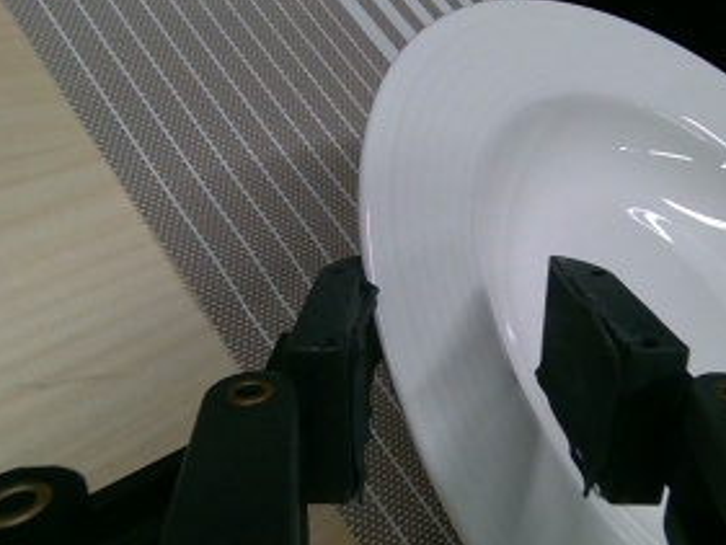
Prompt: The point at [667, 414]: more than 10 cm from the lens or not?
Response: no

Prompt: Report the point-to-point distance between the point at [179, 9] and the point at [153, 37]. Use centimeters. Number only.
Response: 2.4

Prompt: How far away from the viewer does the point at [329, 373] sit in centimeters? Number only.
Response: 7.5

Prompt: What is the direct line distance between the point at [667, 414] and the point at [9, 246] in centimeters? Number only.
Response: 18.7

